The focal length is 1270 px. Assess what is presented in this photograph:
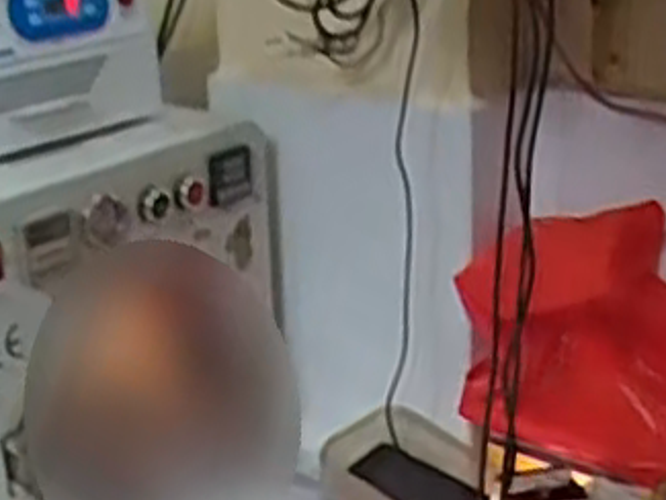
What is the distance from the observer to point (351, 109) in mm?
940

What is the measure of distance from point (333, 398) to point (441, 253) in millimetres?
225

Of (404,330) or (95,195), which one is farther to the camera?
(404,330)

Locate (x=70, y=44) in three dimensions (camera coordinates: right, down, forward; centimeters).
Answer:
(-19.1, -15.0, 94.2)

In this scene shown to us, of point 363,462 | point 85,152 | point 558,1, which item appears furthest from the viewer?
point 363,462

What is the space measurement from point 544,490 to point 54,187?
43.8 cm

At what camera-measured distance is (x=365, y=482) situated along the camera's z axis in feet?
3.362

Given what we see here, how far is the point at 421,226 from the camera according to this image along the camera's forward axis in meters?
1.004

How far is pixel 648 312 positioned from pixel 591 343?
0.178 ft

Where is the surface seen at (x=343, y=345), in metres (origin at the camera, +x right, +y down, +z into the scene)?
(0.009, 0.086, 1.139)

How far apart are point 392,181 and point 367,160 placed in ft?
0.085

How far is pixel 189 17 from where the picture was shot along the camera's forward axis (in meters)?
1.173

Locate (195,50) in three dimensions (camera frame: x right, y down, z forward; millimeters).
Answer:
(-122, -178, 1149)

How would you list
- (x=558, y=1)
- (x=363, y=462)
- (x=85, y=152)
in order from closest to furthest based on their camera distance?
(x=558, y=1), (x=85, y=152), (x=363, y=462)

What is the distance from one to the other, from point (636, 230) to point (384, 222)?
0.683 feet

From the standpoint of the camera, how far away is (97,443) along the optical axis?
3.437 ft

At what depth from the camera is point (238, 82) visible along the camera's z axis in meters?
0.968

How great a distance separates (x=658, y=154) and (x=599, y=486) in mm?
263

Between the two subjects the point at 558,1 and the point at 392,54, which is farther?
the point at 392,54

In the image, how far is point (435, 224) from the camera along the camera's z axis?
1002 mm

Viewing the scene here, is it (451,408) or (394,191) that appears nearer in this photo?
(394,191)

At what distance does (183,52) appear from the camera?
3.868 ft

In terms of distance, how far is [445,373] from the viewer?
3.611ft
